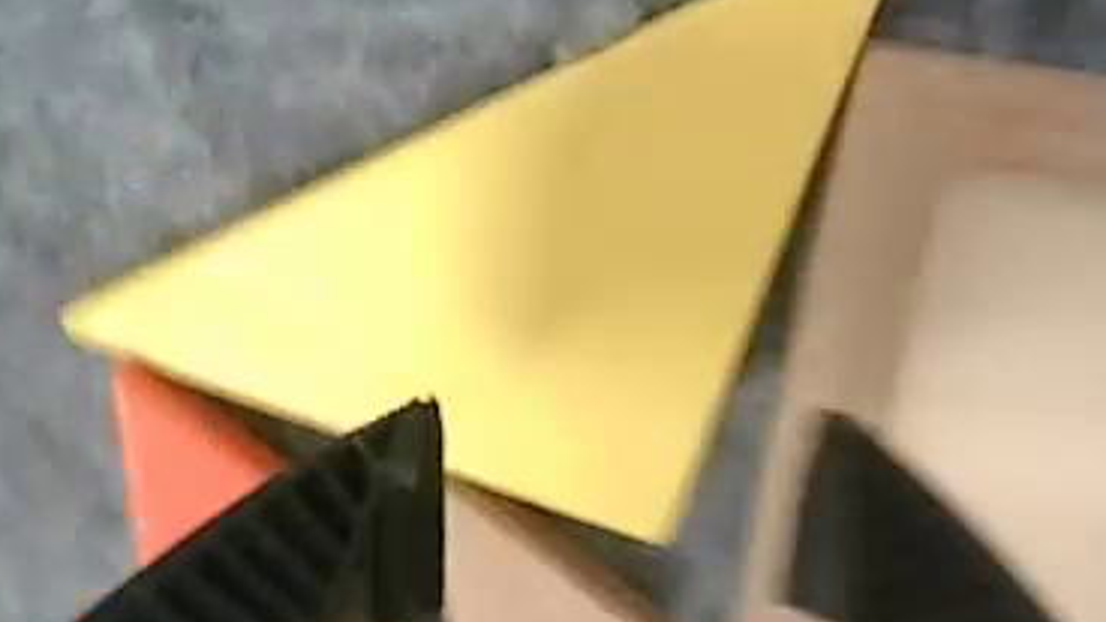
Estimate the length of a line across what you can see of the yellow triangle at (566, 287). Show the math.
Real span ≈ 4.9 cm
Edge pixels: (479, 106), (677, 518)
Span in the image = sqrt((677 - 479)^2 + (518 - 106)^2) = 457 px
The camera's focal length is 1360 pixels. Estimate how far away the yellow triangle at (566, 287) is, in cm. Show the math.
Distance from the camera = focal length * real span / span in the image = 1360 * 4.9 / 457 = 14.6 cm
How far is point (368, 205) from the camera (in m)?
0.143
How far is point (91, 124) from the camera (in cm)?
15.2
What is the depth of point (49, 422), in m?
0.163
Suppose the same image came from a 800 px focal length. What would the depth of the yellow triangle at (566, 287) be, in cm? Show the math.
Distance from the camera = focal length * real span / span in the image = 800 * 4.9 / 457 = 8.6 cm
